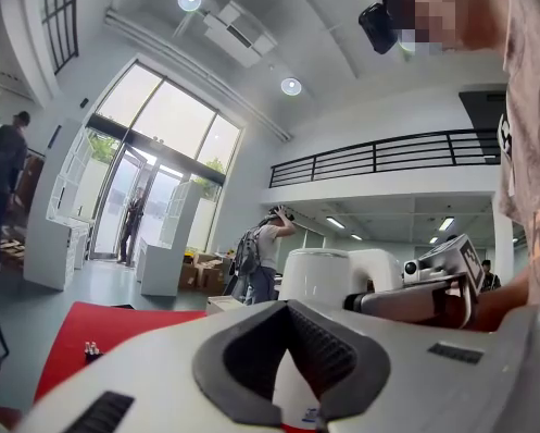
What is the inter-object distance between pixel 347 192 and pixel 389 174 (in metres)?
0.758

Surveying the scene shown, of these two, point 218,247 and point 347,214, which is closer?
point 218,247

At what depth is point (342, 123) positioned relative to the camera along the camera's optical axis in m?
3.130

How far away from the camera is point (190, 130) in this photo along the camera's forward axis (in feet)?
9.971

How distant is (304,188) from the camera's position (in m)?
3.363

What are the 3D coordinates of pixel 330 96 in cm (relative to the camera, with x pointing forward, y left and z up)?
(340.0, -146.6, 298.9)

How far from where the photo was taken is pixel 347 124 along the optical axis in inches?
119.83

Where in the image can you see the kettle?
(321, 274)

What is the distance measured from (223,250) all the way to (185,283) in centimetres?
114.7

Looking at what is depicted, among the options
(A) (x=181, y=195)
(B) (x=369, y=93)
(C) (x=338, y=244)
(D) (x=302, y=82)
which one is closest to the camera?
(A) (x=181, y=195)

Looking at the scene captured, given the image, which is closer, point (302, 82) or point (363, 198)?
point (363, 198)

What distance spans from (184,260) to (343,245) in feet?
16.885

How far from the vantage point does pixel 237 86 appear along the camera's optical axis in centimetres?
314.0

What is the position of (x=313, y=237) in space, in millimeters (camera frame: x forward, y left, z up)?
(5582, -1523, -741)

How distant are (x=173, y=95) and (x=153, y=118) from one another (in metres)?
0.684

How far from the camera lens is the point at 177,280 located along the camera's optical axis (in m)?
2.017

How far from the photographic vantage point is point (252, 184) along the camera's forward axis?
12.771 ft

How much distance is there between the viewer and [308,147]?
3668 millimetres
